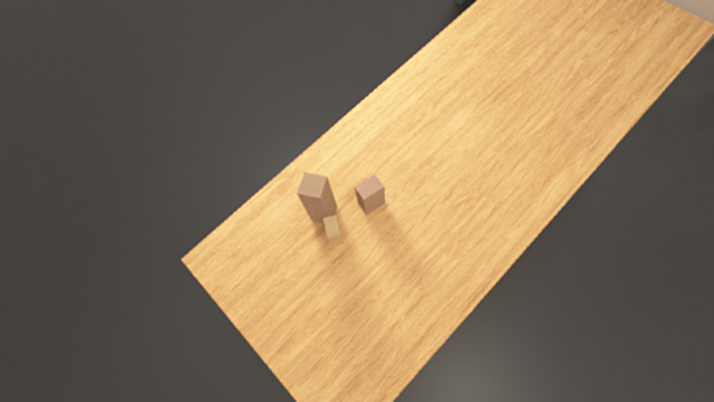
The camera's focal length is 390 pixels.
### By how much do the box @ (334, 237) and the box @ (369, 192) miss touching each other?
Roughly 0.084 m

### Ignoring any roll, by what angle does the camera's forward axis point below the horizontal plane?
Roughly 66°

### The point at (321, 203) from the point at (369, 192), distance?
Roughly 0.141 m

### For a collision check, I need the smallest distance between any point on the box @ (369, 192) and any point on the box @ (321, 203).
Roughly 0.063 m

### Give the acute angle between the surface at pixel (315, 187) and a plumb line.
Roughly 90°

